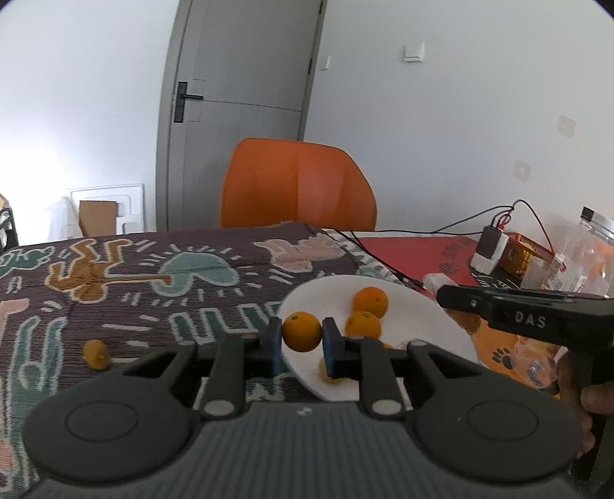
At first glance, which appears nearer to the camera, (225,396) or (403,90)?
(225,396)

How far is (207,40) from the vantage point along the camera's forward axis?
117.1cm

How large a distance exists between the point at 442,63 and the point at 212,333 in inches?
43.34

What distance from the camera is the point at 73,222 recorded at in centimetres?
114.5

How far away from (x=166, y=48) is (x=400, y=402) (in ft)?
5.66

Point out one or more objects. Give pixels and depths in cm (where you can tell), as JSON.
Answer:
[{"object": "patterned cloth", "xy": [154, 284], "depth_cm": 31.9}, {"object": "orange chair", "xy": [297, 184], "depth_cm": 82.0}, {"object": "small yellow fruit", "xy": [96, 354], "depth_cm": 18.6}, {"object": "white plate", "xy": [422, 311], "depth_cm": 31.4}, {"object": "clear jar", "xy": [583, 253]}]

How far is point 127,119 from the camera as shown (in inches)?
46.94

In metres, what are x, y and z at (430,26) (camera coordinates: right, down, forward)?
(0.495, -0.896, 0.755)

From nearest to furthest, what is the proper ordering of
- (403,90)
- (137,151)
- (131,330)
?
1. (131,330)
2. (403,90)
3. (137,151)

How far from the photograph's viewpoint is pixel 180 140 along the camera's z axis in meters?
1.39

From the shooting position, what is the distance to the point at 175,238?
1.455ft

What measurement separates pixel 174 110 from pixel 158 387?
5.331 ft

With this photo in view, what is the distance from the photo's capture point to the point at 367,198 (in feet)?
2.76

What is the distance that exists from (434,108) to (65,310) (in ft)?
3.73

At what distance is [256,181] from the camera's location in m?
0.72

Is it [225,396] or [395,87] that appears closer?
[225,396]

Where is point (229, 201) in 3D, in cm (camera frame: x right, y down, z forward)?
(-17.8, -13.3, 66.4)

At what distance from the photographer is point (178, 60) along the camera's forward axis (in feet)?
3.80
